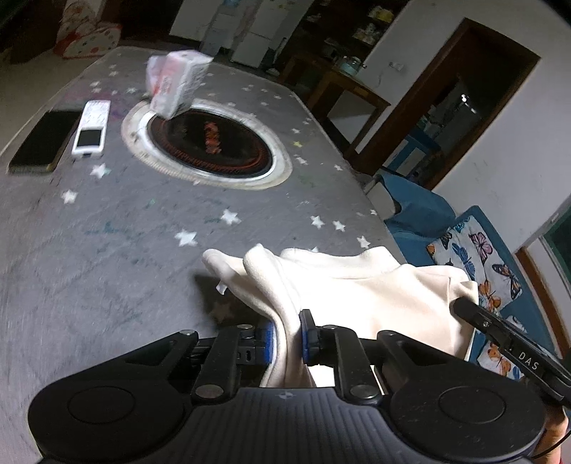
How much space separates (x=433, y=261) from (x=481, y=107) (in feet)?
9.947

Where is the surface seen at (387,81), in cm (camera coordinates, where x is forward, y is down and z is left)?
(211.9, -169.5, -100.2)

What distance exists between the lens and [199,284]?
0.794 feet

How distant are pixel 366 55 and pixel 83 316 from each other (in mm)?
3344

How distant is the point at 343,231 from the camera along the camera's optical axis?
0.423 m

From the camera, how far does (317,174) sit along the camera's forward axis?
0.508 m

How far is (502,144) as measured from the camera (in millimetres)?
1283

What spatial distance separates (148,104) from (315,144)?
40.1 centimetres

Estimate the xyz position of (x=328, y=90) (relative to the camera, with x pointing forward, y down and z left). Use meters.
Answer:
(2.752, -1.941, -0.503)

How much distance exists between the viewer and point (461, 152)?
1.577m

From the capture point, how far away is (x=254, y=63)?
354.3cm

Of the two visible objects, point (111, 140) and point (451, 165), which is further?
point (451, 165)

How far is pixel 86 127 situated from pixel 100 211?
0.550ft

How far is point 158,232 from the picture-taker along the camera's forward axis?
0.253 m

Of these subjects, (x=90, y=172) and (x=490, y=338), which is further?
(x=90, y=172)

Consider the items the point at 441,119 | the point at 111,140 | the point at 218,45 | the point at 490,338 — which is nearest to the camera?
the point at 490,338

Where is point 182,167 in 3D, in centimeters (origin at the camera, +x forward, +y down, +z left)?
(33.6, -11.5, 14.5)

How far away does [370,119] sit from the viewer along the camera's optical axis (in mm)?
2290

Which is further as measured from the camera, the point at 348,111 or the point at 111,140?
the point at 348,111

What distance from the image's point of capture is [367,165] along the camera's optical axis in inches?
98.88

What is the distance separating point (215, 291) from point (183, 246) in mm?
60

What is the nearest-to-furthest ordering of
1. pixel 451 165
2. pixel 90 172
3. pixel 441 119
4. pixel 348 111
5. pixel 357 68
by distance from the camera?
pixel 90 172 < pixel 451 165 < pixel 357 68 < pixel 348 111 < pixel 441 119

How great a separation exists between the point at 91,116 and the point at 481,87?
13.552 feet
